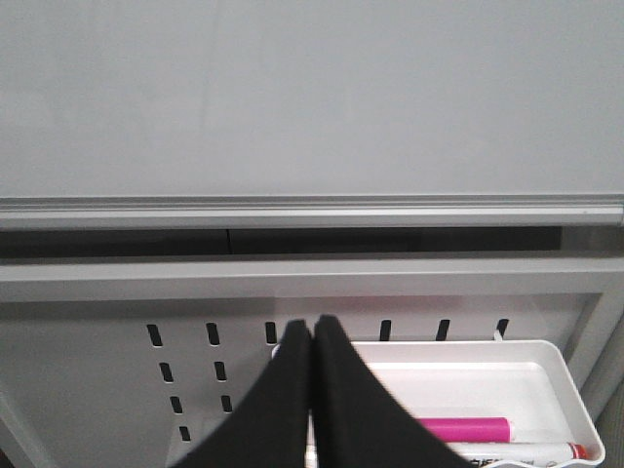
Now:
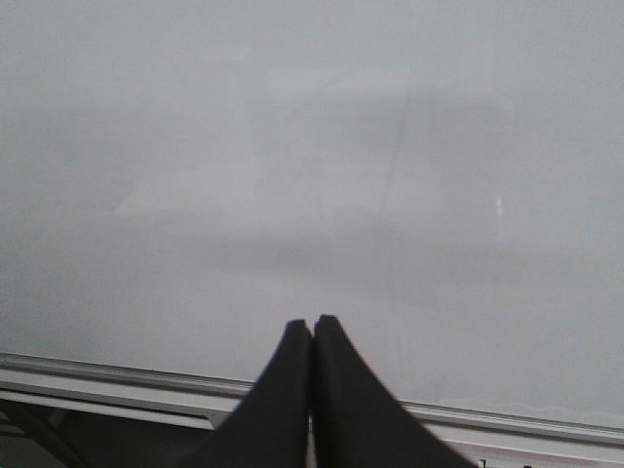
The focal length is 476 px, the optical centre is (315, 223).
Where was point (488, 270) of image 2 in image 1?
out of view
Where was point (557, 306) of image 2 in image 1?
out of view
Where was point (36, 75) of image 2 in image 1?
out of view
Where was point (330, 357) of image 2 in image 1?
on the gripper
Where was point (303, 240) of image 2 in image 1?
out of view
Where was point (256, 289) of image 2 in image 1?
out of view
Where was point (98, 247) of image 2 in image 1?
out of view
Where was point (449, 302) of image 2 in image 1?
out of view
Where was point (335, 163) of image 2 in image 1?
out of view
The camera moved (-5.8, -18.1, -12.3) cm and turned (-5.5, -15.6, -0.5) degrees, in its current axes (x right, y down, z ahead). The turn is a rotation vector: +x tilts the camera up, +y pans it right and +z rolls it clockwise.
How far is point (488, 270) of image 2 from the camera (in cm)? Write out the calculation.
In image 1: out of view, so can't triangulate
Estimated depth: about 29.7 cm
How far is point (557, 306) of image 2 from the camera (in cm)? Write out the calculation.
In image 1: out of view, so can't triangulate
Estimated depth: about 30.5 cm
